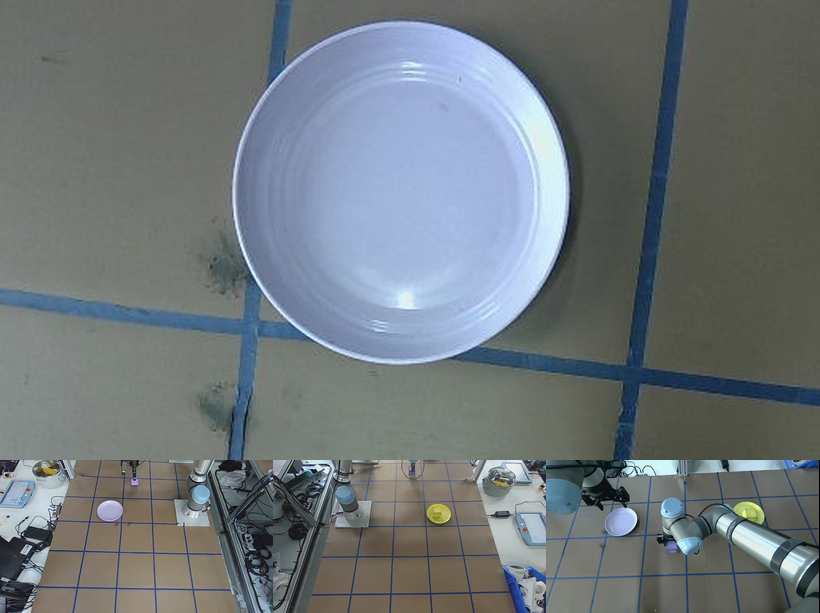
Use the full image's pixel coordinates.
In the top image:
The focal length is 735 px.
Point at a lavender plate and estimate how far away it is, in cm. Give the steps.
Pixel: (402, 189)
Edge pixels: (401, 21), (401, 363)
Size in the image = 363 − 21 = 342 px
True size ≈ 19.7 cm
Distance = focal length × true size ÷ size in the image = 735 × 19.7 ÷ 342 = 42.3 cm
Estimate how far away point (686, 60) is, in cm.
43.5
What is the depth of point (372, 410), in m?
0.457
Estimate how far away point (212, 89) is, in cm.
45.7
